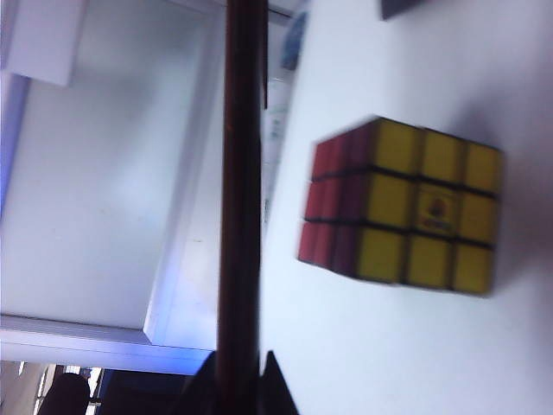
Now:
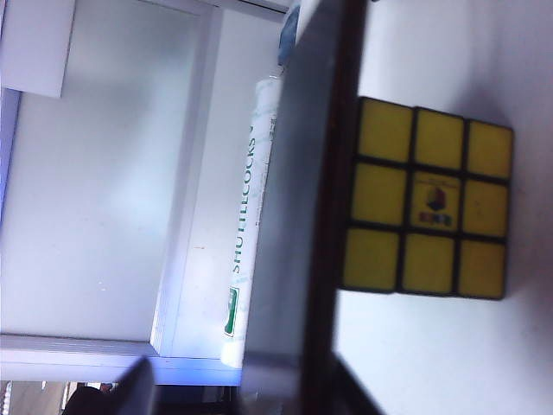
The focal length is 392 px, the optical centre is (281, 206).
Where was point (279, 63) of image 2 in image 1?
[283, 65]
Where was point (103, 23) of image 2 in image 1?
[111, 17]
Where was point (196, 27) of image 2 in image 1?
[203, 26]
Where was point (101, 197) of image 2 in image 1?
[102, 188]
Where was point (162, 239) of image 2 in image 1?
[159, 231]
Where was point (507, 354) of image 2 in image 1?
[490, 341]
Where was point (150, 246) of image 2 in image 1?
[148, 238]
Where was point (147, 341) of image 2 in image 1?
[140, 328]
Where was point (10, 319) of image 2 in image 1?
[7, 303]
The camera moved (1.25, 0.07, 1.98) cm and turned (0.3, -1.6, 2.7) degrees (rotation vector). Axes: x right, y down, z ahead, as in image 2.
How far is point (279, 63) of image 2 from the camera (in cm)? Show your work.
Same point in image 1: (283, 65)
Lens distortion: small
Corrected for the turn = (283, 65) rotated by (-0.3, 1.6, -2.7) degrees = (287, 67)
Shift in x = 287 − 279 = 8 px, too small to triangulate
Depth ≈ 63.6 cm
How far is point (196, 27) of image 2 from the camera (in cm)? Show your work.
Same point in image 1: (203, 26)
Lens distortion: small
Corrected for the turn = (203, 26) rotated by (-0.3, 1.6, -2.7) degrees = (206, 33)
Shift in x = 206 − 196 = 10 px
Pixels from centre = 206 − 281 = -75 px
Depth = (focal length × move right − pixels from centre × move ahead) ÷ shift = (392 × 1.25 − (-75) × 1.98) ÷ 10 = (490 − (-148.5)) ÷ 10 = 638.5 ÷ 10 = 63.9 cm
